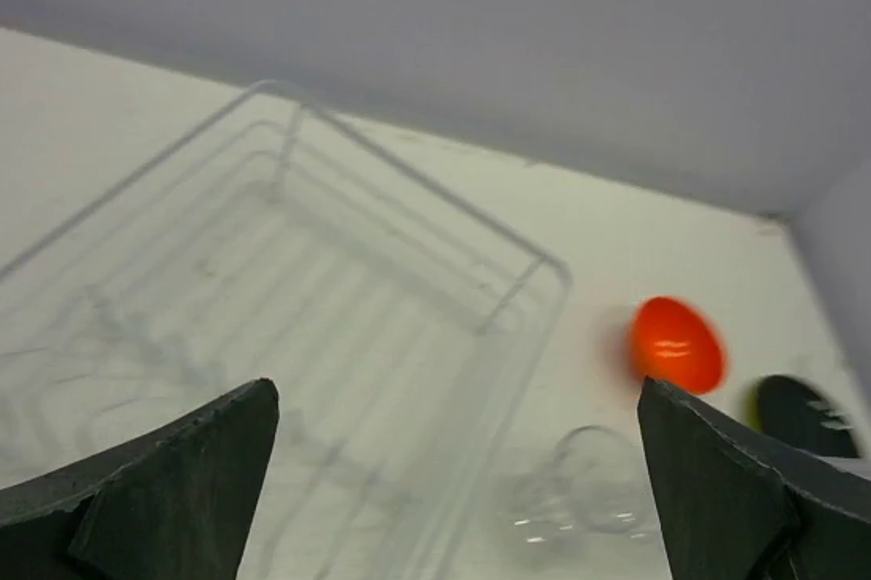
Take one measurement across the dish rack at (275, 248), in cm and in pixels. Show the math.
True span ≈ 39.9 cm
Edges: (29, 248), (461, 533)
Span in pixels = √((461 - 29)² + (533 - 248)²) = 518 px
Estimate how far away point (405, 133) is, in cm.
71.2
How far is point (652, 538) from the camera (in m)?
0.559
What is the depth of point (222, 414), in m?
0.118
